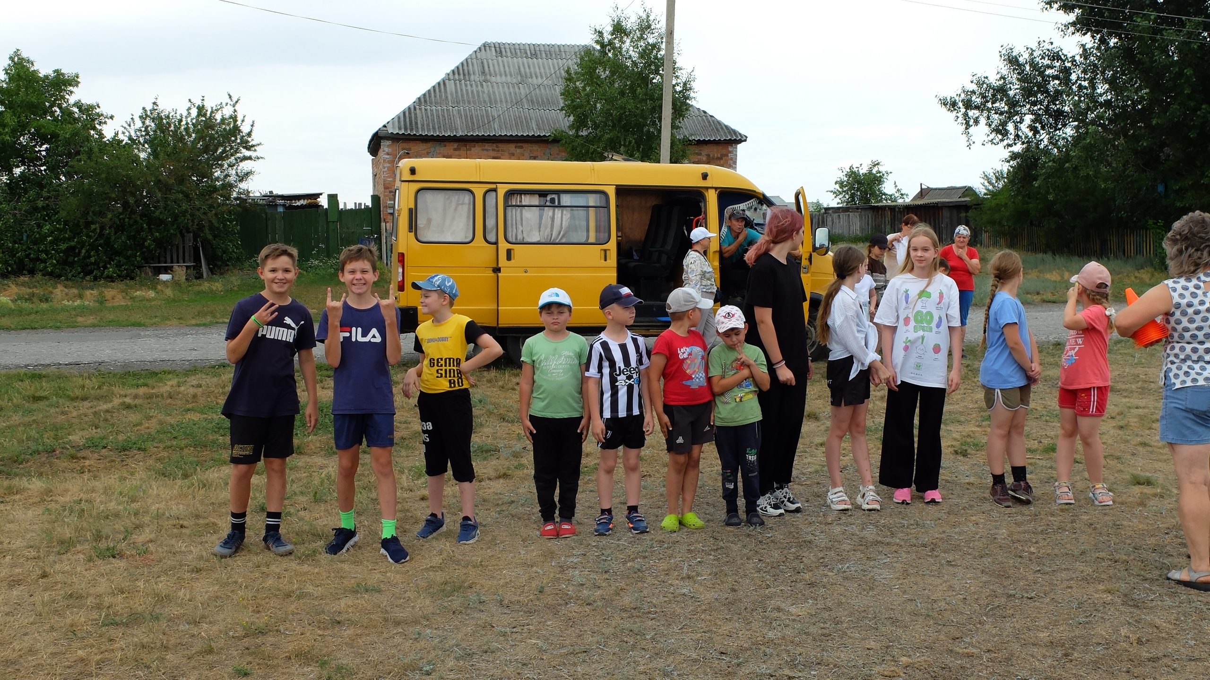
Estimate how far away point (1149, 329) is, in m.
4.484
